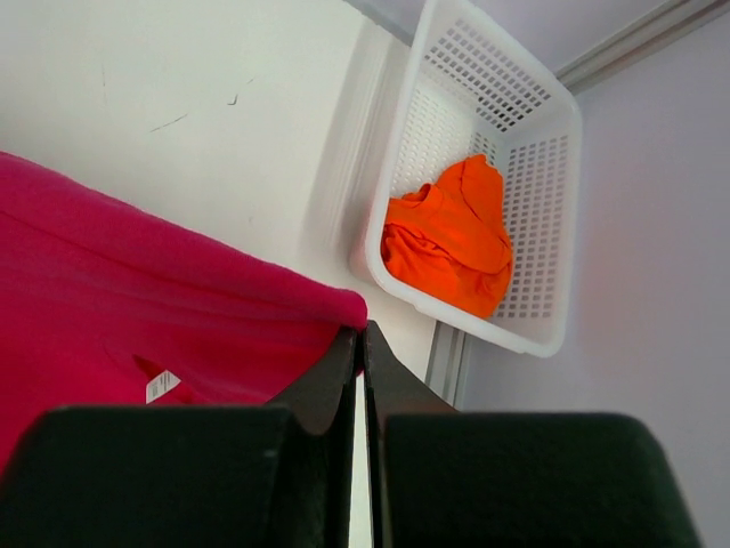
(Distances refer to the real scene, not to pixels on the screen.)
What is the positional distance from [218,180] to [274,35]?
18.1 cm

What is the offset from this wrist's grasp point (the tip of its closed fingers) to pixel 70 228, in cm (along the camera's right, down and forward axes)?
(-11.4, -3.6, 2.5)

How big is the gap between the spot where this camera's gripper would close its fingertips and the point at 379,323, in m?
0.331

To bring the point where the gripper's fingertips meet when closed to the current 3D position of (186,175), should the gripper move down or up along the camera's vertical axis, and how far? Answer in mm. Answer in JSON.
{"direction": "up", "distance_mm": 107}

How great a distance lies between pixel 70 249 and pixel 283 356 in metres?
0.096

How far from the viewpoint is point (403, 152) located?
0.534 metres

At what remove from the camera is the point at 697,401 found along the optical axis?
1.203ft

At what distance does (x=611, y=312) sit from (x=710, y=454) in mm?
150

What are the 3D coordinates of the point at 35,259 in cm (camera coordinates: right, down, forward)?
(-13.4, -0.6, 17.9)

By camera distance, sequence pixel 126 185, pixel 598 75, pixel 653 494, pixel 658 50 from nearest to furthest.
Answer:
1. pixel 653 494
2. pixel 126 185
3. pixel 658 50
4. pixel 598 75

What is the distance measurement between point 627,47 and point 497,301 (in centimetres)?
34.2

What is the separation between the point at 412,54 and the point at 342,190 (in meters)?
0.150

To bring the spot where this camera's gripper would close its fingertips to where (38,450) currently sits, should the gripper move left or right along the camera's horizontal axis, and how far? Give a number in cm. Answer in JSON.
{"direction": "left", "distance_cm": 2.1}

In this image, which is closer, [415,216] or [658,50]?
[415,216]

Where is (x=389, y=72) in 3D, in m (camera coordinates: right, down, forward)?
(0.028, -0.248, 0.549)

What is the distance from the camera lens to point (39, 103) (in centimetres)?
35.1

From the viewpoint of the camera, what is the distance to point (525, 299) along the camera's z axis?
525 millimetres

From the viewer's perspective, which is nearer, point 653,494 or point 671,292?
point 653,494

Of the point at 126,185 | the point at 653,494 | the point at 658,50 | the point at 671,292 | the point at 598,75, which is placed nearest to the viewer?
the point at 653,494

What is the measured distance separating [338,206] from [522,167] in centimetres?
28.1

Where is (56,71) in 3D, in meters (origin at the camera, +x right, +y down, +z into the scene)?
(-0.253, -0.165, 0.361)

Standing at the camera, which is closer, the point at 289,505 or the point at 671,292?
the point at 289,505

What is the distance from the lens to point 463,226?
0.495 m

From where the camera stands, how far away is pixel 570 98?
0.566m

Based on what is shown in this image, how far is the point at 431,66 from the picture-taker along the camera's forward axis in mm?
547

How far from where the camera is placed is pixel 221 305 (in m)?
0.169

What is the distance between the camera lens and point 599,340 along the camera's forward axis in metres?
0.456
